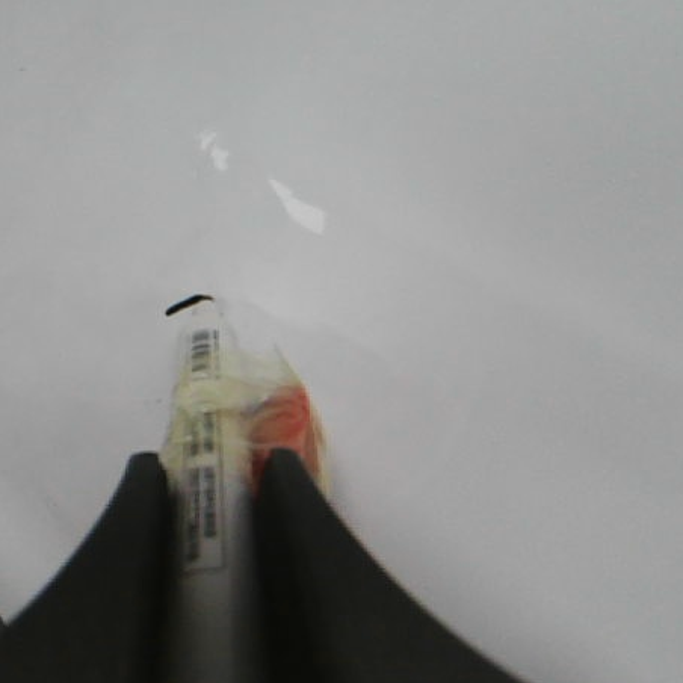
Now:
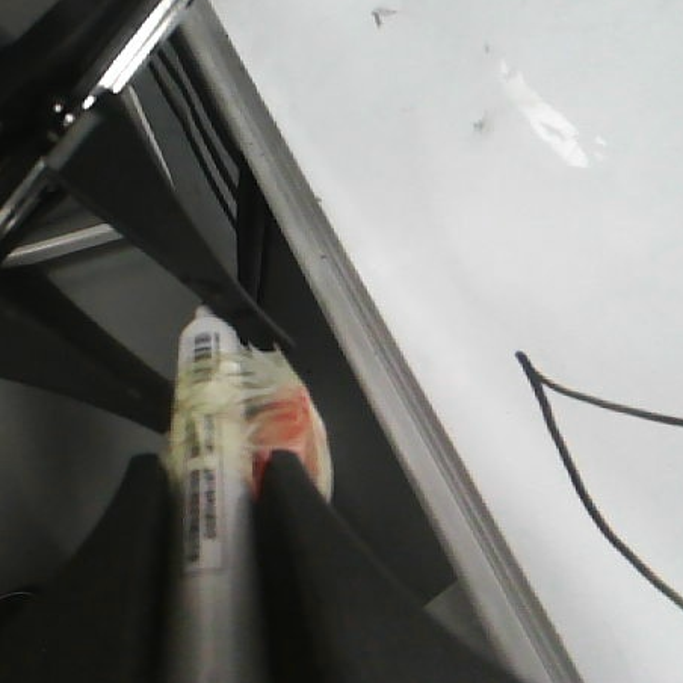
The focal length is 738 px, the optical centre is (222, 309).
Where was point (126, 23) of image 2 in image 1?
moved
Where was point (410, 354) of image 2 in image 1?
out of view
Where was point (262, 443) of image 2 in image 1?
moved
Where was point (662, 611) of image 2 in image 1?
out of view
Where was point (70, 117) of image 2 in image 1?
moved
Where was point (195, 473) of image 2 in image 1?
moved
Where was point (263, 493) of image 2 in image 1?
on the gripper
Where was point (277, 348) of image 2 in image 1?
moved
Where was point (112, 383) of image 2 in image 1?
moved
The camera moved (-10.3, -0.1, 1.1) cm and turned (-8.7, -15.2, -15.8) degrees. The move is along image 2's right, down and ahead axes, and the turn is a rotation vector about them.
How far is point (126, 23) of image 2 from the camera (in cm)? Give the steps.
In image 1: it moved, so can't triangulate
Depth by eye ≈ 16.7 cm
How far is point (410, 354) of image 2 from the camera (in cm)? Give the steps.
In image 1: out of view, so can't triangulate
Depth by eye ≈ 26.8 cm
